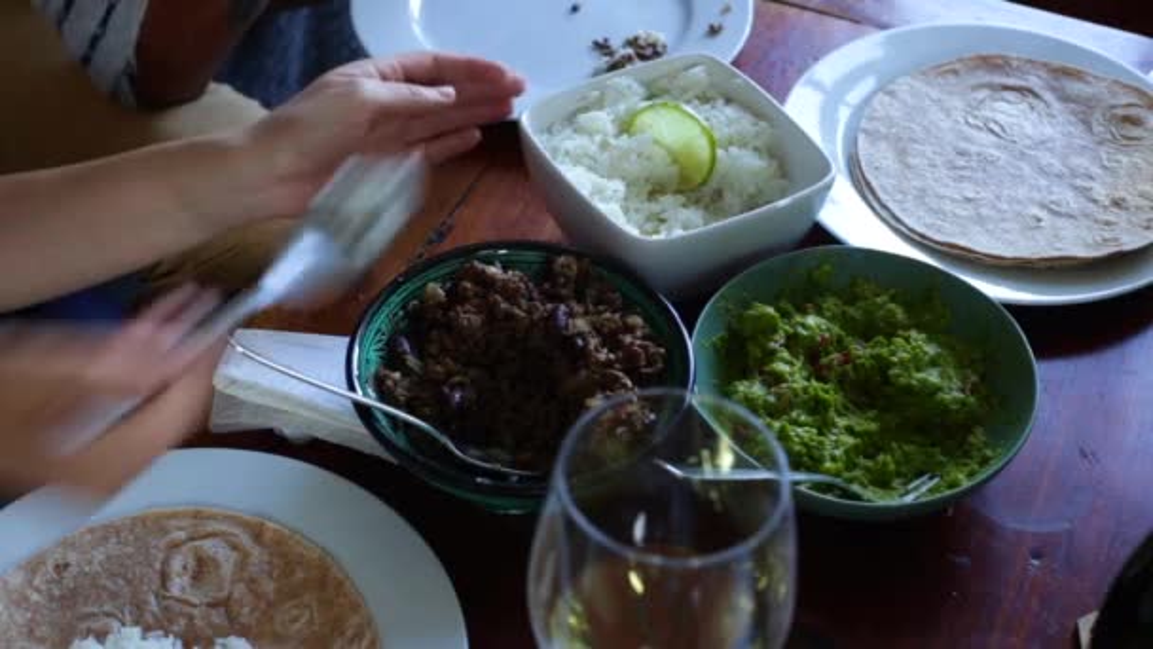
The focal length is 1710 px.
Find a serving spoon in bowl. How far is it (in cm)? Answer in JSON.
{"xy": [391, 412], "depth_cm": 70.1}
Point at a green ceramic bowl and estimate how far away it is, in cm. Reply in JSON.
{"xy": [913, 281], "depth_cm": 78.7}
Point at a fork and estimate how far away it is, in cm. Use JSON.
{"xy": [300, 260], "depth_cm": 76.5}
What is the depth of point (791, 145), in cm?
84.5
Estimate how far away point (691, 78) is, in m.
0.879
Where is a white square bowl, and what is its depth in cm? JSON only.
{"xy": [702, 243], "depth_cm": 78.3}
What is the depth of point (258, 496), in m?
0.717
